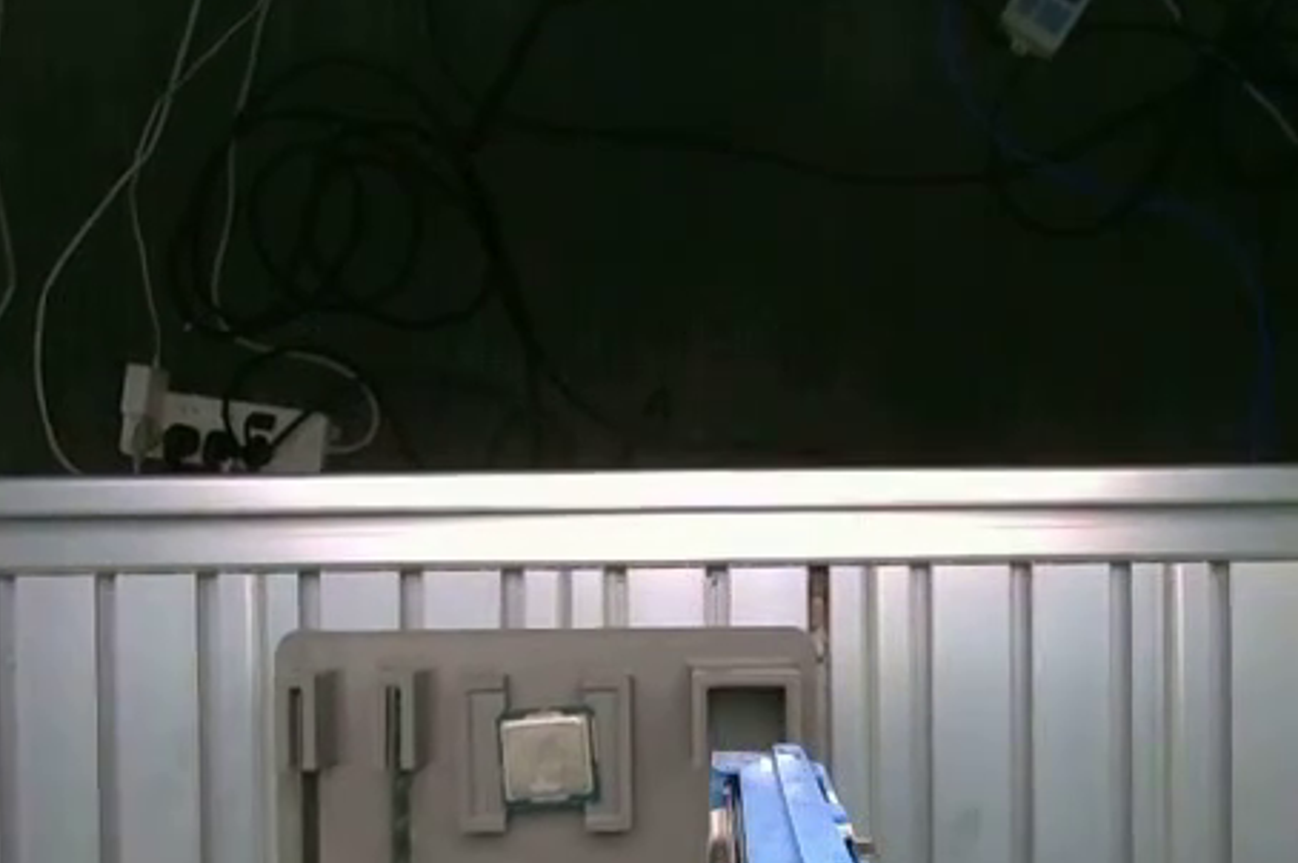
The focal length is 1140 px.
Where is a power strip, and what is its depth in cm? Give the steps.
Pixel: (175, 430)
Edge pixels: (121, 408), (325, 454)
Size in the image = √((325 - 121)² + (454 - 408)²) = 209 px
True size ≈ 22.4 cm
Distance = focal length × true size / size in the image = 1140 × 22.4 / 209 = 122.2 cm
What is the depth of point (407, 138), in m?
1.270
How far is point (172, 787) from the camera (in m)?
0.440
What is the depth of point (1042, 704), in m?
0.446
